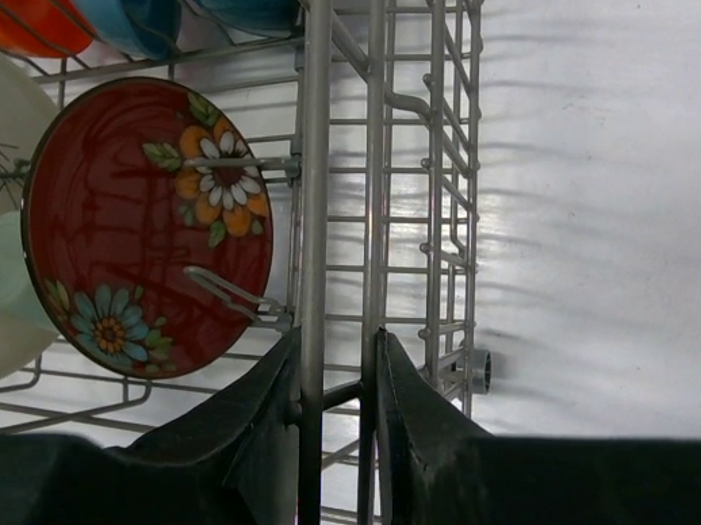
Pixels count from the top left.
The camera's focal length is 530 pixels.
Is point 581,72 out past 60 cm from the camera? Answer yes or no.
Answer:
No.
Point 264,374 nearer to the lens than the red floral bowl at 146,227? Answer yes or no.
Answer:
Yes.
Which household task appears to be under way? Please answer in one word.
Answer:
Dishwashing
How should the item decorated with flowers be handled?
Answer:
Grip it gently by its rim and ease it clear of the metal wires so that it does not chip.
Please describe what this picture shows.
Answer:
A dark two-fingered gripper is positioned at a metal wire rack that holds a red dish with painted flowers, along with other pale, orange and blue items.
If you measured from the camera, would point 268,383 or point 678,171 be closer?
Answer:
I'd say point 268,383.
